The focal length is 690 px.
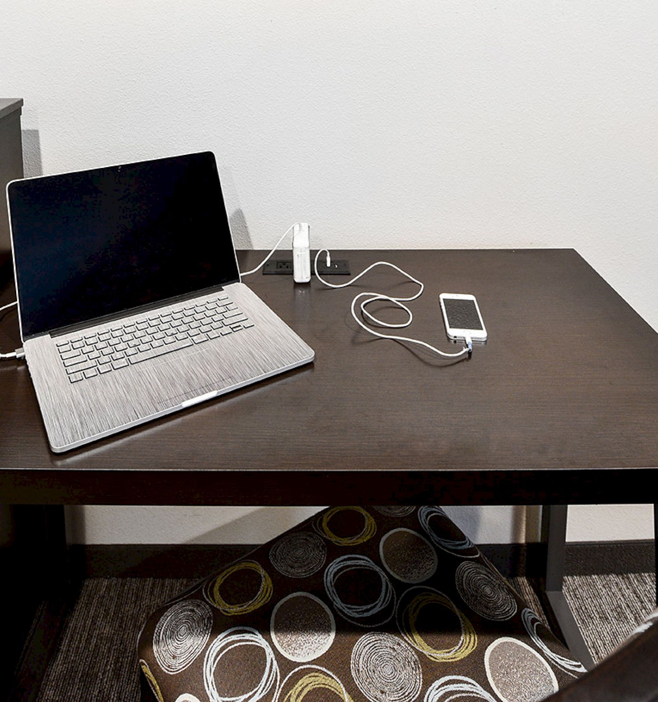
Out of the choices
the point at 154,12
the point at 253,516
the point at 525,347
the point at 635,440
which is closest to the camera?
the point at 635,440

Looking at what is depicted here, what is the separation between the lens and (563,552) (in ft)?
4.64

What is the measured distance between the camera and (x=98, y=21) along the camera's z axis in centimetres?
109

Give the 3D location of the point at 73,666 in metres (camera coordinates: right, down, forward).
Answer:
(-0.49, 0.60, 1.32)

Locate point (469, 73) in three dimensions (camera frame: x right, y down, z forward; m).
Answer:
(0.23, -0.45, 1.13)

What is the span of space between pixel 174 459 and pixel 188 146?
66 cm

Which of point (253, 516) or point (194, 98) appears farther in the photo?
point (253, 516)

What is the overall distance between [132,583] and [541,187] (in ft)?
3.82

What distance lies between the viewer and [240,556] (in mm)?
1504

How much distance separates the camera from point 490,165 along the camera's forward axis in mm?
1193

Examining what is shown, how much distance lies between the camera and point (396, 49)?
111 cm

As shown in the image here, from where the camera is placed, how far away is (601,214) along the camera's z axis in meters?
1.24

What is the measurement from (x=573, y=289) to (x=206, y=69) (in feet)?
2.25

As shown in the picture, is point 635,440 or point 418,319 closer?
point 635,440

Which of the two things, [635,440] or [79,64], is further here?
[79,64]

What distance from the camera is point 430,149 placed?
3.87 ft

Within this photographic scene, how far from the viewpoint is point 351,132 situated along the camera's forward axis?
1.16 meters

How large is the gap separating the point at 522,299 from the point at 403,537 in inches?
15.7

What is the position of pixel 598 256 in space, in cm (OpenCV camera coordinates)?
(50, -17, 127)

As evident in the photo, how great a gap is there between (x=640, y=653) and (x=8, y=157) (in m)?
1.07

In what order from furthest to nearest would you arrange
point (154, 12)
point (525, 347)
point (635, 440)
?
point (154, 12) > point (525, 347) > point (635, 440)

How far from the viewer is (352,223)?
1.23 metres

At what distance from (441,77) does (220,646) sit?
0.91 m
